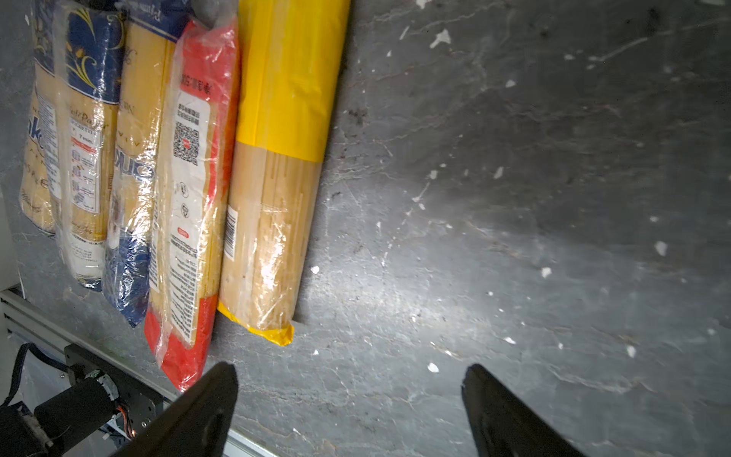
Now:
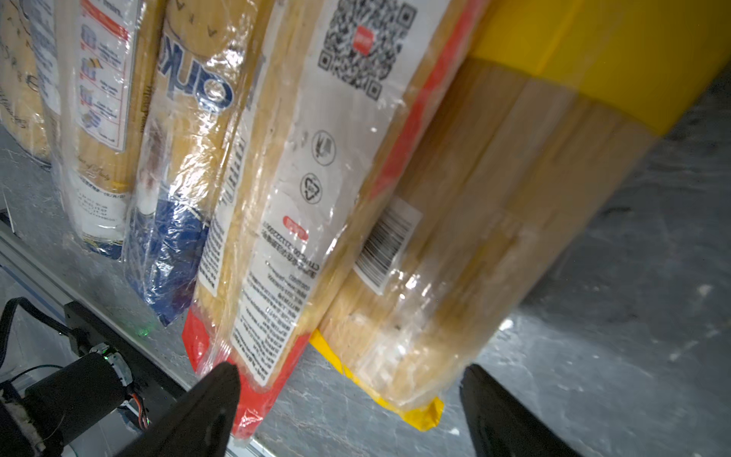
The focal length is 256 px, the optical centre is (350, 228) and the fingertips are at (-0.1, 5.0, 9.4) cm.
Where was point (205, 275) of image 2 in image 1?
[152, 280]
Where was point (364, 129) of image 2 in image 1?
[196, 178]
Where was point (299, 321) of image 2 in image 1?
[197, 288]
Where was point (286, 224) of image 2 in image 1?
[179, 232]
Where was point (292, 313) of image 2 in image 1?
[192, 283]
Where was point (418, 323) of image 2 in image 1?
[250, 270]
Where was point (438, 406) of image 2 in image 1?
[291, 330]
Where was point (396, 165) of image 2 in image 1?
[212, 191]
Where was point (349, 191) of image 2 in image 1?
[198, 207]
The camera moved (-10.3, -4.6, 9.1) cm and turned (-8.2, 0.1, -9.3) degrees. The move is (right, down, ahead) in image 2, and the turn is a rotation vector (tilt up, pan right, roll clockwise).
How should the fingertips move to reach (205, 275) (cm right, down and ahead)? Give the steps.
In image 1: (152, 280)
Lens distortion: small
Corrected for the turn = (152, 280) rotated by (8.2, -0.1, 9.3) degrees = (150, 211)
Parallax in y = 211 - 275 = -64 px
Pixels from centre = 211 - 228 = -17 px
Depth = (focal length * move down - pixels from centre * move ahead) / parallax = (256 * (-4.6) - (-17) * 9.1) / (-64) = (-1177.6 - (-154.7)) / (-64) = -1022.9 / (-64) = 16.0 cm
Right of the camera ≈ -9.1 cm
Down from the camera ≈ 2.7 cm
From the fingertips = (right, down, depth) - fingertips = (-9.1, 2.7, 16.0) - (-0.1, 5.0, 9.4) = (-9.0, -2.3, 6.6) cm
Would the fingertips close on that exact spot? no
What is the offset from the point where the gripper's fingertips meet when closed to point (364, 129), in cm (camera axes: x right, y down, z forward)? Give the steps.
In image 1: (196, 178)
Lens distortion: small
Corrected for the turn = (196, 178) rotated by (8.2, -0.1, 9.3) degrees = (202, 113)
Parallax in x = 202 - 364 = -162 px
Pixels from centre = 202 - 350 = -148 px
Depth = (focal length * move right - pixels from centre * move ahead) / parallax = (256 * (-10.3) - (-148) * 9.1) / (-162) = (-2636.8 - (-1346.8)) / (-162) = -1290 / (-162) = 8.0 cm
Right of the camera ≈ 0.4 cm
Down from the camera ≈ -2.9 cm
From the fingertips = (right, down, depth) - fingertips = (0.4, -2.9, 8.0) - (-0.1, 5.0, 9.4) = (0.5, -7.9, -1.4) cm
Would the fingertips close on that exact spot? no
